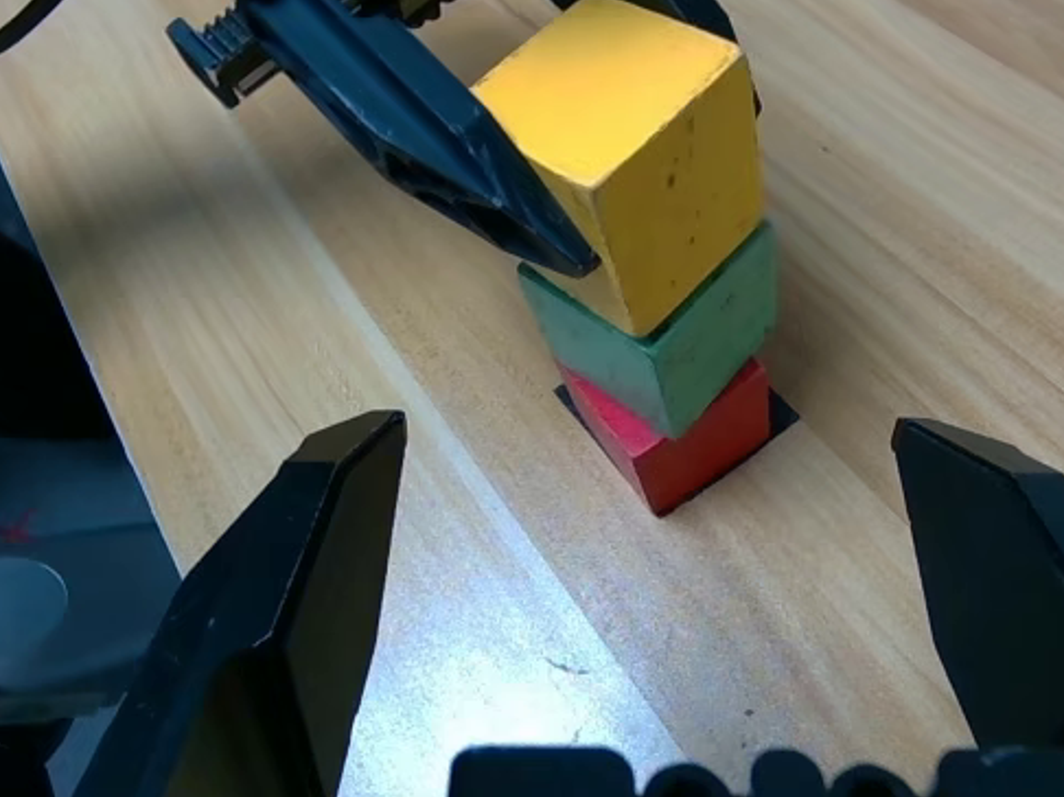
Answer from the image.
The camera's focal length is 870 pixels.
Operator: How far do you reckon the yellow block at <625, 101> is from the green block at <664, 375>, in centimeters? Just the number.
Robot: 5.9
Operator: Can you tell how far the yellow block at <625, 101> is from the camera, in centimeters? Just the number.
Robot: 15.1
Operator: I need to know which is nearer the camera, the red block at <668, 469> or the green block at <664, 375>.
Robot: green block
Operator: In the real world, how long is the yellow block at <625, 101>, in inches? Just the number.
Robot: 2.4
